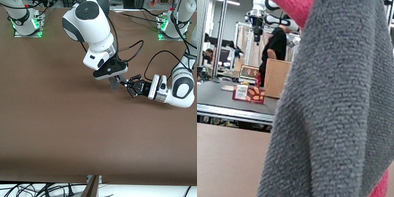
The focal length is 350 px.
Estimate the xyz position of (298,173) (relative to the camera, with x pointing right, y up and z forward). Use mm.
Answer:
(1, -31, 145)

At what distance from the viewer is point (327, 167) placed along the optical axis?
0.134m

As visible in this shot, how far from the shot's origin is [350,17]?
5.85 inches

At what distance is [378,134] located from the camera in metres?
0.155

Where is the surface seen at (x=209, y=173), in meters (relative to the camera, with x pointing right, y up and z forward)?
(-0.204, -0.181, 0.864)

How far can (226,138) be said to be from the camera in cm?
128.5

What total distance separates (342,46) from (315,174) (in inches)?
2.11

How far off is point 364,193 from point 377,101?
0.042m

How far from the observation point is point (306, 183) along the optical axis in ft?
0.470

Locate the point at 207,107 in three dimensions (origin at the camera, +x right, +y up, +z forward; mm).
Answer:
(-473, -52, 2009)

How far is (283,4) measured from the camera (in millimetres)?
171

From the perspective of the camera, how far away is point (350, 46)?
0.476 feet

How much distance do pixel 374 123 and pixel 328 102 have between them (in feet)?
0.095

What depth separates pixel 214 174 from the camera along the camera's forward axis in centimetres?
85.3

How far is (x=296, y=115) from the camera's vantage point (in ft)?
0.477
